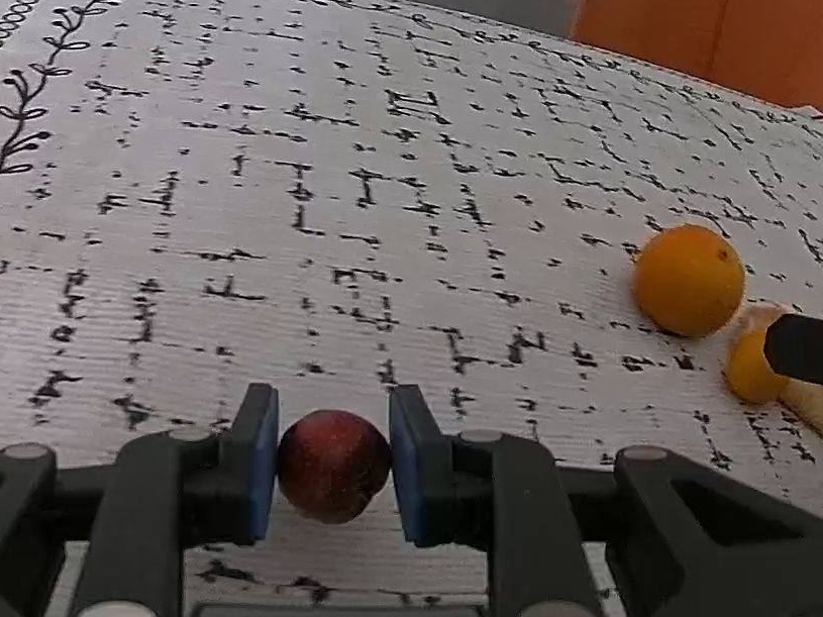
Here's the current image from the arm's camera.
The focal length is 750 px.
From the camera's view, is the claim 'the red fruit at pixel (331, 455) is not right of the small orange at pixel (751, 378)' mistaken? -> no
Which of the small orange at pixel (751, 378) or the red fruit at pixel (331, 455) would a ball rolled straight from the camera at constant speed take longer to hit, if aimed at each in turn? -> the small orange
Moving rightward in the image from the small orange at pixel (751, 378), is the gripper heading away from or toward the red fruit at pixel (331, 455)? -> away from
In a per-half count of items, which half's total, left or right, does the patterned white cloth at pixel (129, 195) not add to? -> right
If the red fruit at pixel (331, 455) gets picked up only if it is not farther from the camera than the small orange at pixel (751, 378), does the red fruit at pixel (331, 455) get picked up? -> yes
